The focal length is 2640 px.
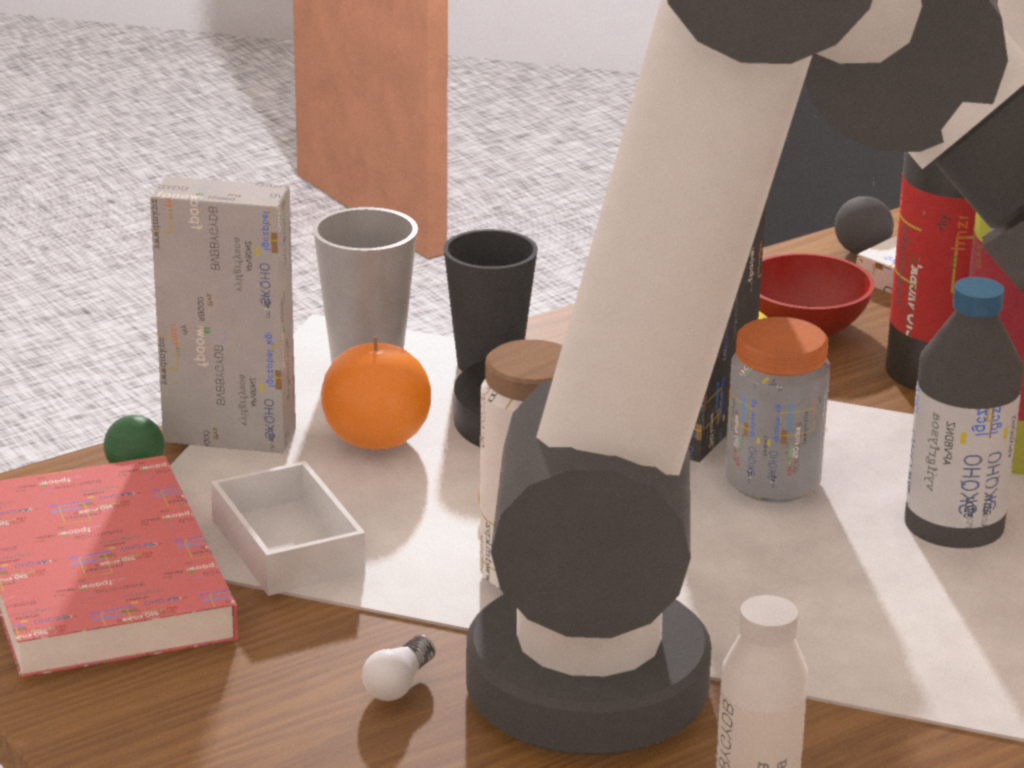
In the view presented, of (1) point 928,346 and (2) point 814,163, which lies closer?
(1) point 928,346

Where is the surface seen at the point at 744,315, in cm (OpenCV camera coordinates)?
(15.5, -4.6, 176.2)

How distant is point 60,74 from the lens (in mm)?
4780

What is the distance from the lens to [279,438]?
5.744 ft

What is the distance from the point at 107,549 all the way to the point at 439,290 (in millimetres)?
2418

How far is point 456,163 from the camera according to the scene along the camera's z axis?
4.439m

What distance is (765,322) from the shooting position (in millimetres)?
1697

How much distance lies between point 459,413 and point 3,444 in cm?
189.2

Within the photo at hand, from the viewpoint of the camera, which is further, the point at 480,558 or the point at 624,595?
the point at 480,558

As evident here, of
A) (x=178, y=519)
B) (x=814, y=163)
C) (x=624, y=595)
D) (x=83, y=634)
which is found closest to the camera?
(x=624, y=595)

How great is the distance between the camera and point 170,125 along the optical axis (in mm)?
4570

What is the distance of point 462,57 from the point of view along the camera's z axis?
4887 millimetres

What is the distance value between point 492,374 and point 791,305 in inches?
16.08

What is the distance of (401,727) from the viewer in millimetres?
1483

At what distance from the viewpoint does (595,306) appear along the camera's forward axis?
137.6 cm

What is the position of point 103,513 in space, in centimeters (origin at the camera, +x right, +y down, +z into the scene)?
(-25.3, 8.0, 163.4)

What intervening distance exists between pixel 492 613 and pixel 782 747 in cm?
21.1
